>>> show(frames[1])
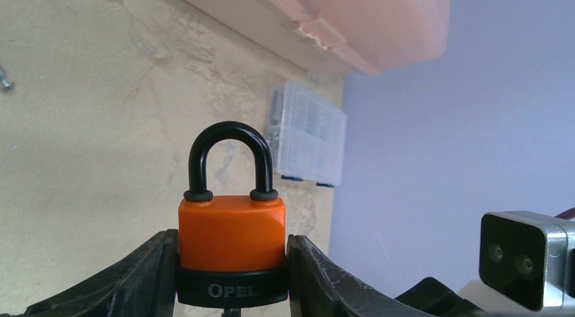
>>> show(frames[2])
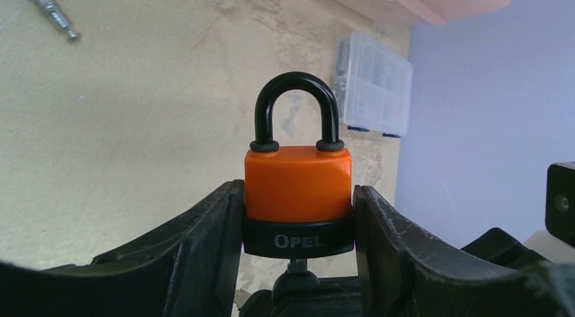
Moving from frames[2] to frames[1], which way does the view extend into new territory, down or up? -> Up
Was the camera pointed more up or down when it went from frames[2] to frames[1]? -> Up
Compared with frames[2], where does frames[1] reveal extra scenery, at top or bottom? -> Top
